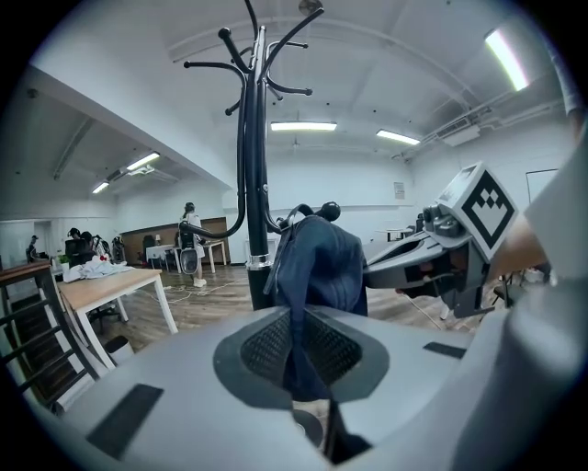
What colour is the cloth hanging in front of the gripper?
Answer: It is dark navy blue.
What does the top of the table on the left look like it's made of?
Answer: It looks like it is made of wood or a wood-effect board.
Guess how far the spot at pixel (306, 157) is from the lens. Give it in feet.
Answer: That's 11.1 ft.
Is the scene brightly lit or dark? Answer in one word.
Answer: Bright
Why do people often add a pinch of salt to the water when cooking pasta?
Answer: They add it so that the pasta is seasoned and tastes better.
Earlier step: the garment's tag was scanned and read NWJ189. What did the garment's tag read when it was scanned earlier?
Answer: The tag read NWJ189.
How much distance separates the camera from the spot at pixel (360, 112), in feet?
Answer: I'd estimate 7.1 ft.
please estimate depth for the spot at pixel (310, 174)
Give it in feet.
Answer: Maybe 11.3 ft.
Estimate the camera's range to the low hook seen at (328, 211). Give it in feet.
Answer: About 0.5 ft.
